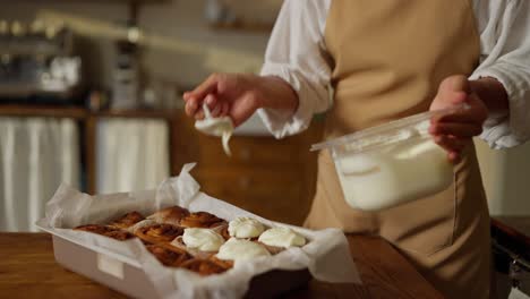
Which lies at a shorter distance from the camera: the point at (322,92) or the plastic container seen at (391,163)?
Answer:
From the camera's viewpoint, the closer of the point at (322,92) and the plastic container seen at (391,163) is the plastic container seen at (391,163).
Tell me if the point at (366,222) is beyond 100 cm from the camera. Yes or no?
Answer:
yes
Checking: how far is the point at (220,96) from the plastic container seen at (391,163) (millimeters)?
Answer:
The actual distance between the point at (220,96) and the plastic container seen at (391,163) is close to 329 mm.
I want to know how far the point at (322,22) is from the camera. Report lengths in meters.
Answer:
The z-distance from the camera to the point at (322,22) is 1.665 m.
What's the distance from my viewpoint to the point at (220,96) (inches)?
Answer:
The range from the camera to the point at (220,96) is 55.9 in.
